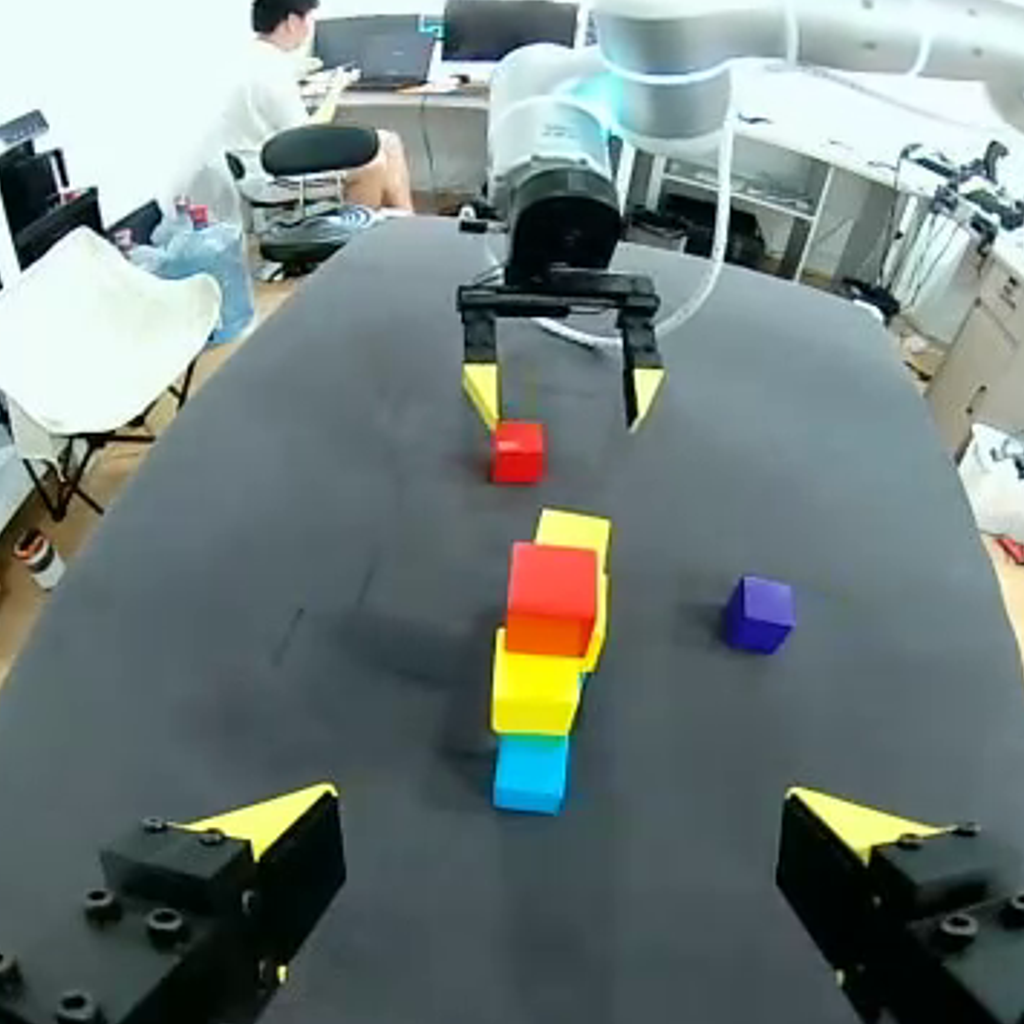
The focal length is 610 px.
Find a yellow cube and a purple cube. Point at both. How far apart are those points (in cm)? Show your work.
Yellow cube: at (535, 685), depth ~ 21.6 cm
Purple cube: at (757, 618), depth ~ 32.3 cm
Gap in the image plane ~ 11.9 cm
Depth gap = 32.3 - 21.6 = 10.7 cm
Total distance = sqrt(gap in the image plane**2 + depth gap**2) = sqrt(11.9**2 + 10.7**2) = 16.0 cm
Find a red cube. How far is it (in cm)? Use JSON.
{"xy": [514, 439], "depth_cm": 38.7}
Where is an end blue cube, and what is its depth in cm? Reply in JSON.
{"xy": [535, 762], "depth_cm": 25.7}
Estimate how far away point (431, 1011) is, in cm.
20.9
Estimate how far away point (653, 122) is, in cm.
36.5
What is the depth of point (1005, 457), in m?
1.558
